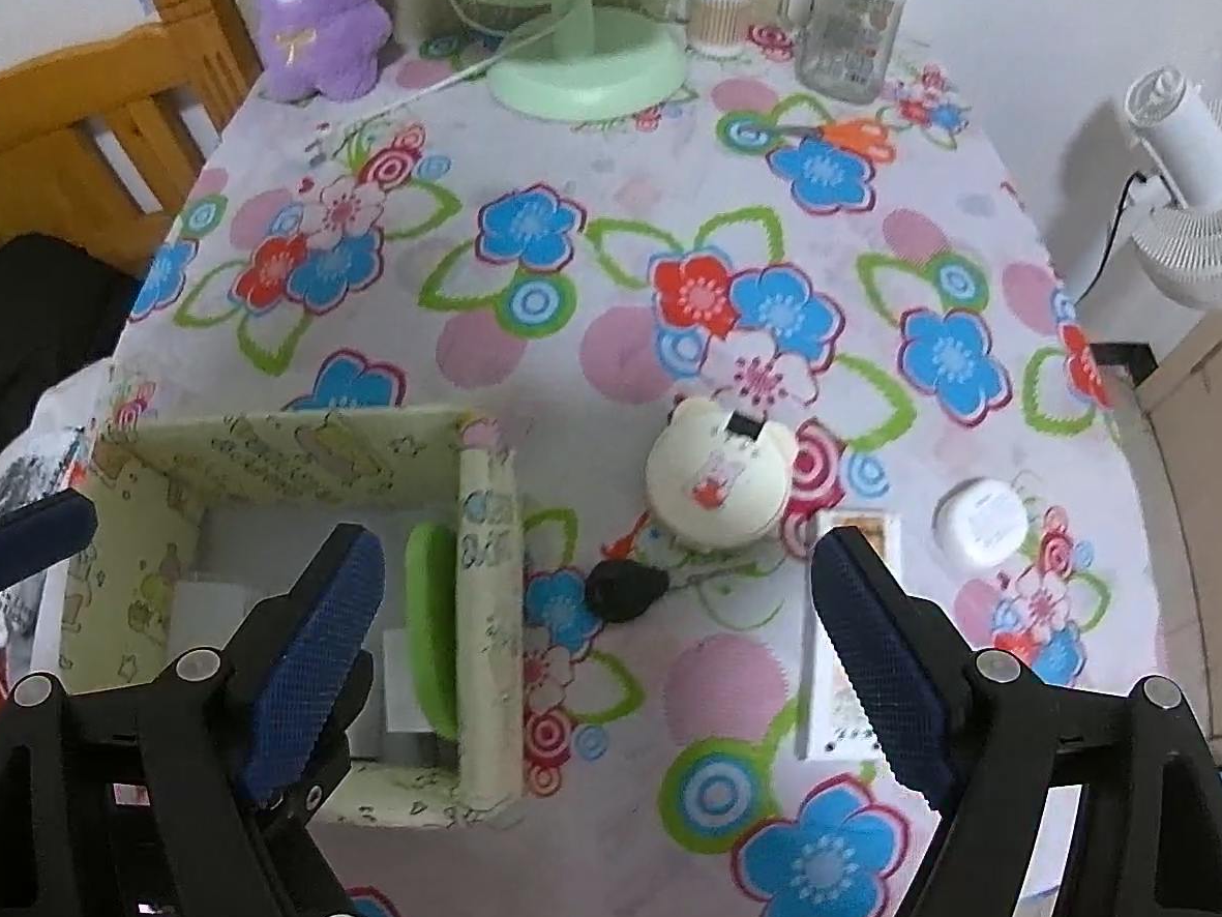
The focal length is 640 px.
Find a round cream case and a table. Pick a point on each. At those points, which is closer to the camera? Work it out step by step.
Round cream case: at (719, 483), depth ≈ 30.9 cm
Table: at (654, 702), depth ≈ 26.2 cm
Compare the depths: 26.2 < 30.9
Closer: table
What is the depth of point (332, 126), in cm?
50.2
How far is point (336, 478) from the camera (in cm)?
27.0
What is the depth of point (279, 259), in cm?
41.9
